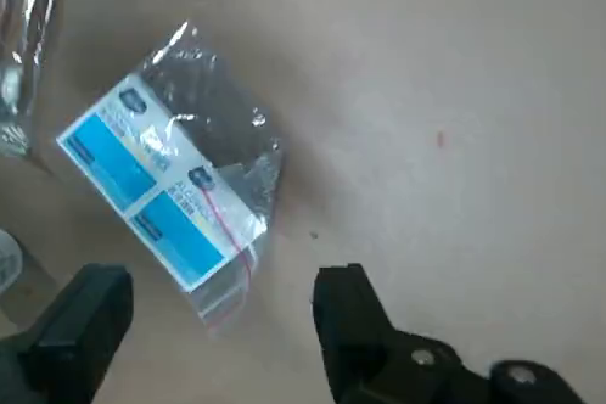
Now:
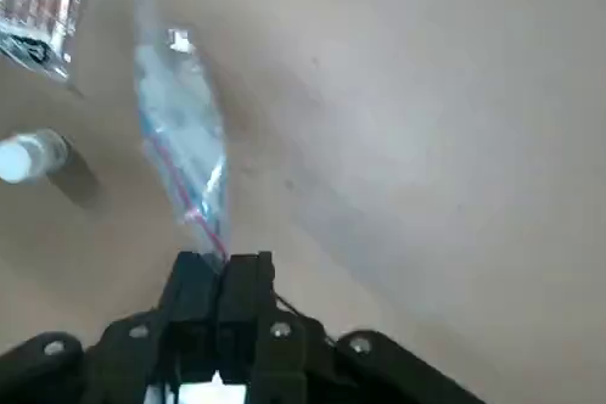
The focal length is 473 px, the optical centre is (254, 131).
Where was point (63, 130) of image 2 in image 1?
[15, 226]
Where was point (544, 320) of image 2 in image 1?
out of view
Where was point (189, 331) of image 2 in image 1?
on the gripper
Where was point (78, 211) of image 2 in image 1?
hidden
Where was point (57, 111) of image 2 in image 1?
[7, 194]
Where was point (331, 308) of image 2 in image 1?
out of view
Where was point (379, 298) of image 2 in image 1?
out of view
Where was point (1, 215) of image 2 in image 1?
out of view
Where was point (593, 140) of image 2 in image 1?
out of view
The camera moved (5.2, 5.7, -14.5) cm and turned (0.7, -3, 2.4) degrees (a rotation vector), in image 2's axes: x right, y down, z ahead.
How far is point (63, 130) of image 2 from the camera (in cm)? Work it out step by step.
In image 1: (15, 226)
Lens distortion: small
With the camera's turn undone = (15, 226) rotated by (-0.7, 3, -2.4) degrees = (49, 239)
Shift in y = 239 - 130 = 109 px
Pixels from centre = 239 - 131 = 108 px
Depth = (focal length * move down - pixels from centre * move ahead) / shift = (473 * 5.7 - 108 * (-14.5)) / 109 = (2696.1 - (-1566)) / 109 = 4262.1 / 109 = 39.1 cm
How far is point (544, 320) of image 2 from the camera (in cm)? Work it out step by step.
In image 1: out of view, so can't triangulate
Estimated depth: about 38.9 cm
